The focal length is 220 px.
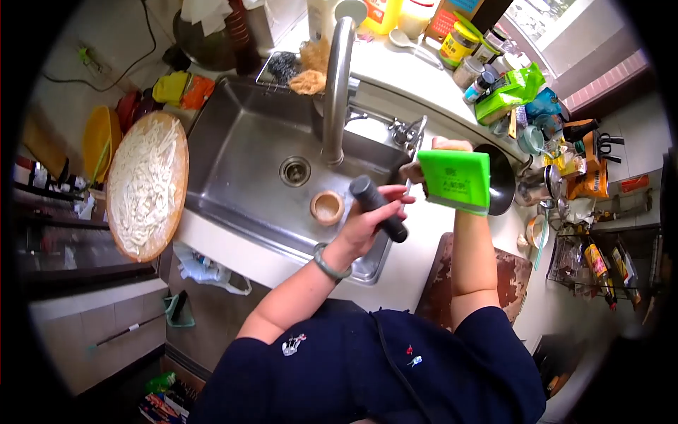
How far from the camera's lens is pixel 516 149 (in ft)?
1.597

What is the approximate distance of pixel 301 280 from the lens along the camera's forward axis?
0.314 m

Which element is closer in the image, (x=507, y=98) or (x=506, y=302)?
(x=507, y=98)

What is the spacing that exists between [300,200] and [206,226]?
0.338 meters

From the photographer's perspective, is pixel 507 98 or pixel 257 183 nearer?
pixel 507 98

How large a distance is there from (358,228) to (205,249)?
450 millimetres

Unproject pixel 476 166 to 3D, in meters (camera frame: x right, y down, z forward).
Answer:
(0.143, -0.041, 0.205)

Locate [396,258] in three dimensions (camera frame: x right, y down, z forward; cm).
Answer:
(12.5, 13.6, 51.8)

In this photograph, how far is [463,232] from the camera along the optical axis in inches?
12.85

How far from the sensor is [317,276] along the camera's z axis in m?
0.315

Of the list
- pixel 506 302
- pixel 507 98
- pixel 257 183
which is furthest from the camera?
pixel 257 183

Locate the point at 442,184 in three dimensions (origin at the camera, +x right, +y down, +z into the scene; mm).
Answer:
(129, -26, 269)

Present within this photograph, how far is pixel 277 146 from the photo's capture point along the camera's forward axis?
2.461 ft

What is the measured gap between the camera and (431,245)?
0.525 m

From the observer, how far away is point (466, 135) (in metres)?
0.552

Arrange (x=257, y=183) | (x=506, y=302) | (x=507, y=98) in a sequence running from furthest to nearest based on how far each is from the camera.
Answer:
(x=257, y=183)
(x=506, y=302)
(x=507, y=98)

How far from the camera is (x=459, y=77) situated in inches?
18.60

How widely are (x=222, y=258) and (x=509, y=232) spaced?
84.5cm

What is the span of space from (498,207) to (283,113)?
2.592ft

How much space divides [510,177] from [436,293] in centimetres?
38.5

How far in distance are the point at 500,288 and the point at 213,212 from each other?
3.173ft

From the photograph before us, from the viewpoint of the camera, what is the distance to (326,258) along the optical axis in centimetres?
32.0
